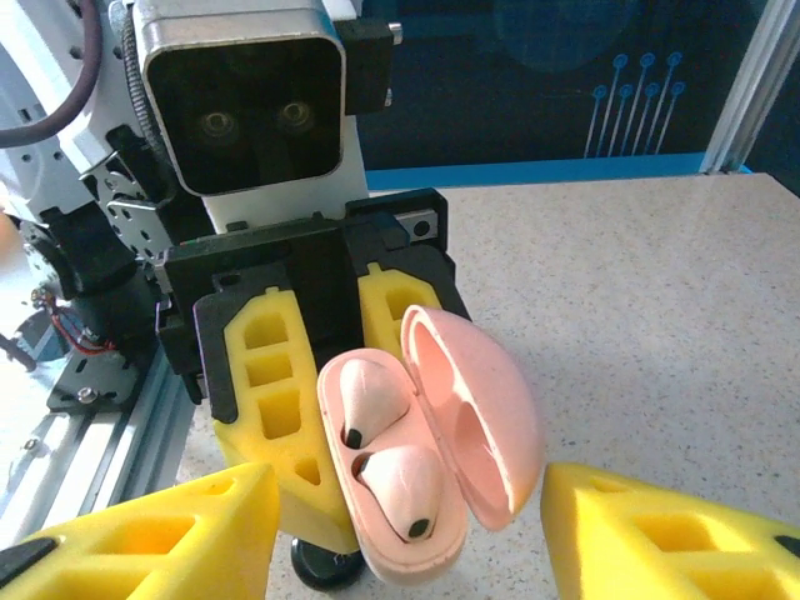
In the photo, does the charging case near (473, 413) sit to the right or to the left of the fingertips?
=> right
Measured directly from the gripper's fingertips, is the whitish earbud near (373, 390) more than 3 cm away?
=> No
